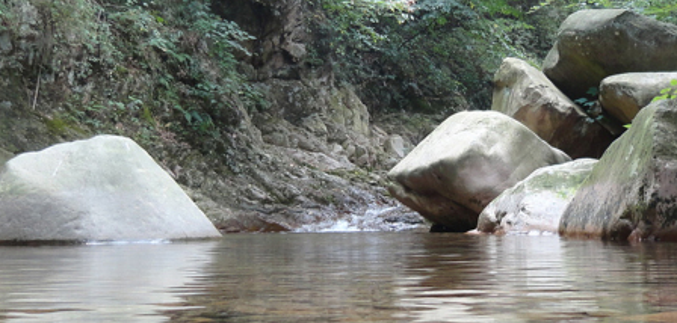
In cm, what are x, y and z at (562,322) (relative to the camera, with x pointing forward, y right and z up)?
(194, 49, -35)

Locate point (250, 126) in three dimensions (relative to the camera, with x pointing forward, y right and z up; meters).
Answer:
(14.20, -1.45, 0.59)

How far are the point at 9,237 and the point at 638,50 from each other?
7.77 metres

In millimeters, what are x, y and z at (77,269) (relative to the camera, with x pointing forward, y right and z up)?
(4099, -1228, -506)

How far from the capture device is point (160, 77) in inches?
519

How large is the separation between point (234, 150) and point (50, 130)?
322 centimetres

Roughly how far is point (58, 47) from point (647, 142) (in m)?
8.10

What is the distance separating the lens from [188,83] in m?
13.6

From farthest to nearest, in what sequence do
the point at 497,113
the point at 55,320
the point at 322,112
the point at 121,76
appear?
1. the point at 322,112
2. the point at 121,76
3. the point at 497,113
4. the point at 55,320

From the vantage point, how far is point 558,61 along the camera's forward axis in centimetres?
1197

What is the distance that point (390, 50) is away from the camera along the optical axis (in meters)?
18.5

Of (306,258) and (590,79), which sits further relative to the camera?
(590,79)

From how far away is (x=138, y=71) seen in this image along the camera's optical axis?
42.5 feet

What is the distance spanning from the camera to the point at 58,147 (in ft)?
26.7

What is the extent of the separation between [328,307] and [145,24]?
11.2m

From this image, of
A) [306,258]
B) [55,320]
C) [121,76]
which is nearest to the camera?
[55,320]

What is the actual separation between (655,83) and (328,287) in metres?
7.83

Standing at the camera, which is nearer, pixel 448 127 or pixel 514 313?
pixel 514 313

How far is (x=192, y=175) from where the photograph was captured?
12294 mm

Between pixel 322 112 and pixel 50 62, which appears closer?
pixel 50 62

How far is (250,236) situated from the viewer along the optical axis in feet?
31.3

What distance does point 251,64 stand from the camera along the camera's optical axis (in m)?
16.3

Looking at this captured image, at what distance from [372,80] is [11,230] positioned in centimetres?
1208
